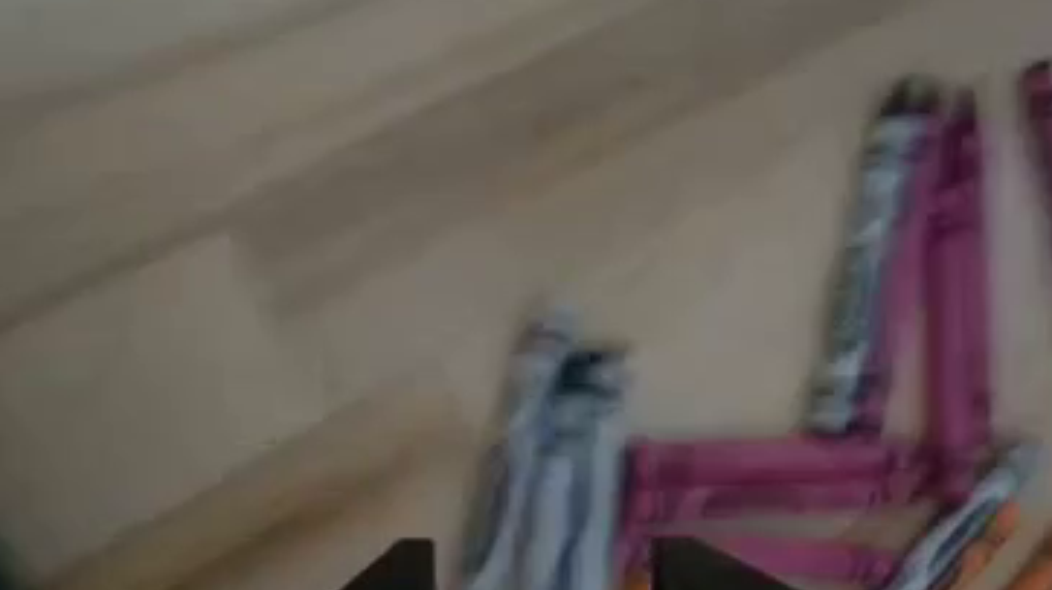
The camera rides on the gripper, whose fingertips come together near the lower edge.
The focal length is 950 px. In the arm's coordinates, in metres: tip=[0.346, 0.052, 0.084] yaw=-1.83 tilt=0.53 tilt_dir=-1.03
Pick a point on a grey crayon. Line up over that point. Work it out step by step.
Grey crayon: pixel (492, 542)
Spot straight below the gripper: (360, 524)
Gap right in the picture ~ 0.027 m
Gap up in the picture ~ -0.004 m
Picture right, in the arm's axes = (cos(yaw), sin(yaw)) = (cos(-1.83), sin(-1.83)) = (-0.256, -0.967)
Picture up, in the arm's axes = (-sin(yaw), cos(yaw)) = (0.967, -0.256)
Move = gap right * picture right + gap up * picture up = 0.027 * (-0.256, -0.967) + (-0.004) * (0.967, -0.256) = (-0.011, -0.025) m
Goal = tip + move = (0.346, 0.052) + (-0.011, -0.025) = (0.335, 0.027) m
Distance to move = sqrt((-0.011)**2 + (-0.025)**2) = 0.027 m
Lined up before the move (within 0.02 m)? 0.027 >= 0.02, so no
